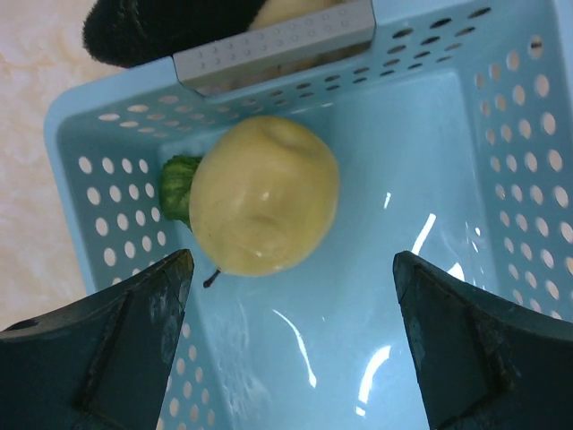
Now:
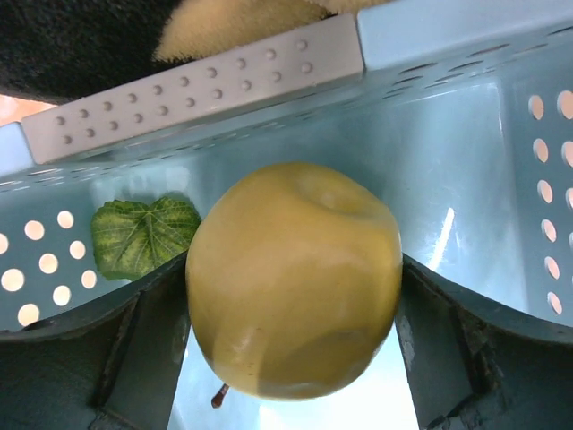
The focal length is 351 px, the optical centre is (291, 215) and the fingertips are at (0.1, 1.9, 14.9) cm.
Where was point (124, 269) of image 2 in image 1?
[181, 210]
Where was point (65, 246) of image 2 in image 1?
[143, 185]
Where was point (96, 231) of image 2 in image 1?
[164, 177]
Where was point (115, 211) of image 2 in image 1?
[181, 162]
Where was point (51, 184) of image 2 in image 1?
[148, 128]
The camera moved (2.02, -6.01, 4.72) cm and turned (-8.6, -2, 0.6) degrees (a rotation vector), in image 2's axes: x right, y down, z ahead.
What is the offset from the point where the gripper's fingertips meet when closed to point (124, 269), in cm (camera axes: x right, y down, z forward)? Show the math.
In image 1: (181, 210)
Lens distortion: small
Corrected for the turn = (181, 210) rotated by (8.6, 2, -0.6) degrees = (193, 158)
Shift in y = 158 - 269 = -111 px
Pixels from centre = 158 - 215 = -57 px
Depth = (focal length * move down - pixels from centre * move ahead) / shift = (351 * (-6.01) - (-57) * 4.72) / (-111) = (-2109.51 - (-269.04)) / (-111) = -1840.47 / (-111) = 16.6 cm
Right of the camera = (x - centre x) * depth / focal length = (124 - 291) * 16.6 / 351 = -7.9 cm
Down from the camera = (y - centre y) * depth / focal length = (269 - 215) * 16.6 / 351 = 2.6 cm
From the fingertips = (right, down, depth) - fingertips = (-7.9, 2.6, 16.6) - (0.1, 1.9, 14.9) = (-8.0, 0.7, 1.7) cm
Would the fingertips close on that exact spot? no
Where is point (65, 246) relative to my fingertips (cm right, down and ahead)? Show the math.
In image 1: (143, 185)
Lens distortion: small
Corrected for the turn = (143, 185) rotated by (8.6, 2, -0.6) degrees = (153, 133)
Shift in y = 133 - 246 = -113 px
Pixels from centre = 133 - 215 = -82 px
Depth = (focal length * move down - pixels from centre * move ahead) / shift = (351 * (-6.01) - (-82) * 4.72) / (-113) = (-2109.51 - (-387.04)) / (-113) = -1722.47 / (-113) = 15.2 cm
Right of the camera = (x - centre x) * depth / focal length = (65 - 291) * 15.2 / 351 = -9.8 cm
Down from the camera = (y - centre y) * depth / focal length = (246 - 215) * 15.2 / 351 = 1.3 cm
From the fingertips = (right, down, depth) - fingertips = (-9.8, 1.3, 15.2) - (0.1, 1.9, 14.9) = (-9.9, -0.6, 0.3) cm
Would the fingertips close on that exact spot? no
